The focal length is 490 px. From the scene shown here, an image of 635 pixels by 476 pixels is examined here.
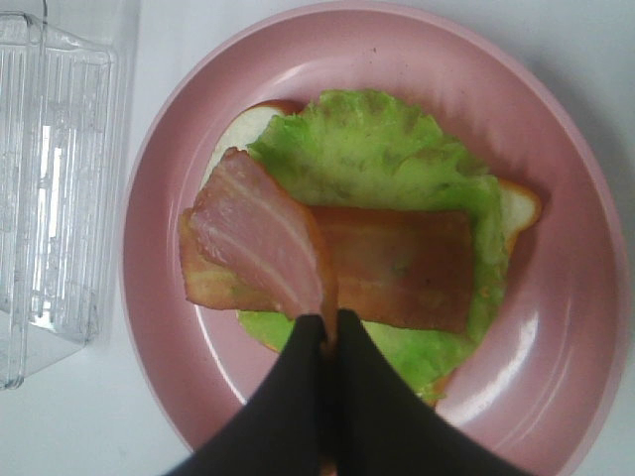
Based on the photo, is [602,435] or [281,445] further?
[602,435]

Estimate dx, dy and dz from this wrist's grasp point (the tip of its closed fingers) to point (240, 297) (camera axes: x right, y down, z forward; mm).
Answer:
(-32, 1, 84)

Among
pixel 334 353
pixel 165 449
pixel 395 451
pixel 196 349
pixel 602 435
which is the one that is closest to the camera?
pixel 395 451

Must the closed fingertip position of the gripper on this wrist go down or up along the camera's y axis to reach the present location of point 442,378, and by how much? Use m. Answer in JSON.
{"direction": "down", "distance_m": 0.027}

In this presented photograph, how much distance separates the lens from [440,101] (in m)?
0.191

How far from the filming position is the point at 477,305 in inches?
6.63

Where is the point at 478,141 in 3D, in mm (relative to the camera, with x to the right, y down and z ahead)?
(60, -29, 185)

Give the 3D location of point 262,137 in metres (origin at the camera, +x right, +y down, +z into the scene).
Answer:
(-0.023, -0.034, 0.204)

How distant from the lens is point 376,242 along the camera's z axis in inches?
7.05

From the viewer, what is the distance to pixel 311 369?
3.57 inches

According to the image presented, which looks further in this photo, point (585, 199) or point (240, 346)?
point (240, 346)

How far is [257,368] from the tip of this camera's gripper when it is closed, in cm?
13.0

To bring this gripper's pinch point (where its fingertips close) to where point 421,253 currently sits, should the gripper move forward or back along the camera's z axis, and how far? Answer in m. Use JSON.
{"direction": "forward", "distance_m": 0.051}

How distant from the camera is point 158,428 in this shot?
10.83 inches

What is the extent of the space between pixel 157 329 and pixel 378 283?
0.392ft

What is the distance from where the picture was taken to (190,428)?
22.9 centimetres

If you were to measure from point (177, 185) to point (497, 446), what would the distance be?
0.177 metres

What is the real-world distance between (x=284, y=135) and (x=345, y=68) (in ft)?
0.125

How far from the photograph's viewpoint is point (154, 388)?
23.1 centimetres

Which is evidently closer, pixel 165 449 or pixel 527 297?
pixel 527 297

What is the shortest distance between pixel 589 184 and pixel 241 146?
13.2cm

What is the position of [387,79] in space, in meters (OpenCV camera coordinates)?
(0.028, -0.056, 0.199)

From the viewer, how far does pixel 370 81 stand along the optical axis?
0.203 metres

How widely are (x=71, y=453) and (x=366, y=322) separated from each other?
23.4 cm

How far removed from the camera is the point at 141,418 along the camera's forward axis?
28.0cm

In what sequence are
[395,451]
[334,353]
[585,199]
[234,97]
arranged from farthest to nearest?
[234,97] → [585,199] → [334,353] → [395,451]

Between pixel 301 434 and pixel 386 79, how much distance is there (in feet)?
0.520
